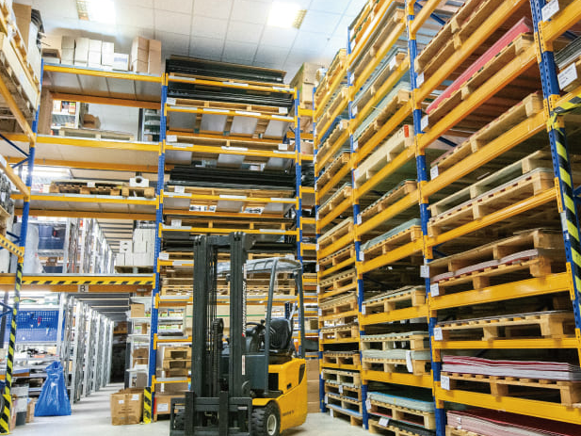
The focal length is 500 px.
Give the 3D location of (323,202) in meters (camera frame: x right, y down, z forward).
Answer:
(0.68, -0.32, 10.53)

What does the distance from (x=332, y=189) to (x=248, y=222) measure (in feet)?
6.43

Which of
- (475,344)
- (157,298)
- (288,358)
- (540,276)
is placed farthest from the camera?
(157,298)

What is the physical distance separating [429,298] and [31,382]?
1056cm

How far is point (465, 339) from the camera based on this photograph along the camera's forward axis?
18.0ft

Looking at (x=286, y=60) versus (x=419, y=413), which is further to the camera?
(x=286, y=60)

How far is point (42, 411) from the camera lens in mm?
9496

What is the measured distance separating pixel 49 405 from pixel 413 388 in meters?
6.92

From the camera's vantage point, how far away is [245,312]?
246 inches

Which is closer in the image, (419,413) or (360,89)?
(419,413)

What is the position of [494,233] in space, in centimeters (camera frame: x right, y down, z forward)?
(220, 16, 549)

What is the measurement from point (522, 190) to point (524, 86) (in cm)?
148

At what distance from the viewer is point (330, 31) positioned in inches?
454

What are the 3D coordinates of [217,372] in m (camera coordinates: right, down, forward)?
(-0.88, 1.84, 5.92)

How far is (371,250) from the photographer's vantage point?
283 inches

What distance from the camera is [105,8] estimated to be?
10.3 meters

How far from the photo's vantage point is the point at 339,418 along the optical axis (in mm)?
8408

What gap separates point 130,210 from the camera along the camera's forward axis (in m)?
10.6

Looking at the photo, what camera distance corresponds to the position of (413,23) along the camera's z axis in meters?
6.30

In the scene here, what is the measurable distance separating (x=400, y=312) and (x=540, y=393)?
69.5 inches

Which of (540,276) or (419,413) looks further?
(419,413)

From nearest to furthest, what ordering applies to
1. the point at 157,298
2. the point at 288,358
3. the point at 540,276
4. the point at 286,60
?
the point at 540,276, the point at 288,358, the point at 157,298, the point at 286,60

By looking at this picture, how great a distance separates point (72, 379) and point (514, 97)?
11.0m
